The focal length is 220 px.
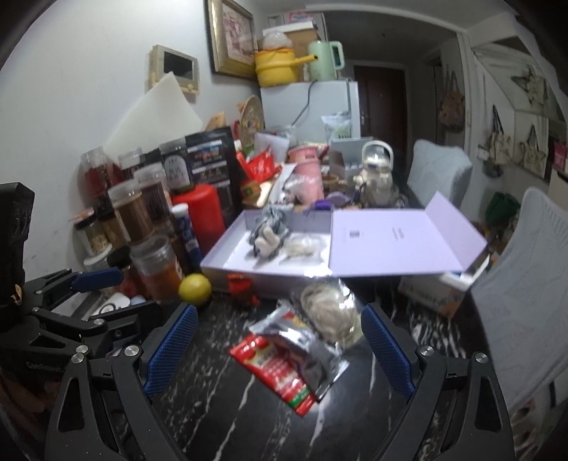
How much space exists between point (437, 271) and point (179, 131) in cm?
72.9

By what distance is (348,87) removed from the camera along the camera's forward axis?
33.54 inches

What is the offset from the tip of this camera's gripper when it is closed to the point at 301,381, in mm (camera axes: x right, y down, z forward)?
(25, 133, 97)

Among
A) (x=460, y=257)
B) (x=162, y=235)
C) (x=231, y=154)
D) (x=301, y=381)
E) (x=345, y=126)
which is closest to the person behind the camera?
(x=301, y=381)

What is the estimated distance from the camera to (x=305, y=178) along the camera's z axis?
545mm

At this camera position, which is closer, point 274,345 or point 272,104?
point 274,345

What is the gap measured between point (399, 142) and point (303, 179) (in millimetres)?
3710

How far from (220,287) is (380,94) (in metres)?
4.005

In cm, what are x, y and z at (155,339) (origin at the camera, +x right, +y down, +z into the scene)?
(-5.5, 4.3, 7.8)

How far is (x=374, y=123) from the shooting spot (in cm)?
315.2

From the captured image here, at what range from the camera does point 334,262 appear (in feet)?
1.090

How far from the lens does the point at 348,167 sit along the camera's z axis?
65.4 cm

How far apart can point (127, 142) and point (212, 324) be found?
1.528ft

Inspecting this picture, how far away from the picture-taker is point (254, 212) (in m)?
0.539

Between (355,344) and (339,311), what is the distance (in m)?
0.059

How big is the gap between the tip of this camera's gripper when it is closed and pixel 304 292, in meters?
0.190

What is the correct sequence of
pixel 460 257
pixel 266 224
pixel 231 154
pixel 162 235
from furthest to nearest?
pixel 231 154 > pixel 266 224 > pixel 162 235 > pixel 460 257

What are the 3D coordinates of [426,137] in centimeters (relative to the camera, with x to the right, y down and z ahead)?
(224.1, -159.2, 249.3)

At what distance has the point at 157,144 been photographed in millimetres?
490

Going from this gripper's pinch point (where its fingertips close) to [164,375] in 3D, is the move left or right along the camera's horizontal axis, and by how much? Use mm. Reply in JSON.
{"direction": "left", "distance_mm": 51}

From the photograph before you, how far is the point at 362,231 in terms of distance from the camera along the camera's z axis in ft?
1.281

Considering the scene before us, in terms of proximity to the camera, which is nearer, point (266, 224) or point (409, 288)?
point (409, 288)

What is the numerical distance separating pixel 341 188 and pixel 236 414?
25.63 inches

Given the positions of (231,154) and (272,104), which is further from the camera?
(272,104)

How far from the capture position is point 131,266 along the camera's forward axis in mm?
338

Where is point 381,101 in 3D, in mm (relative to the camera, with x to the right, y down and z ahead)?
(1749, -2399, 2884)

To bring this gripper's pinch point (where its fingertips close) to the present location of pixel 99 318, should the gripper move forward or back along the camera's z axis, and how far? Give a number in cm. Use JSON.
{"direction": "back", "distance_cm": 4.2}
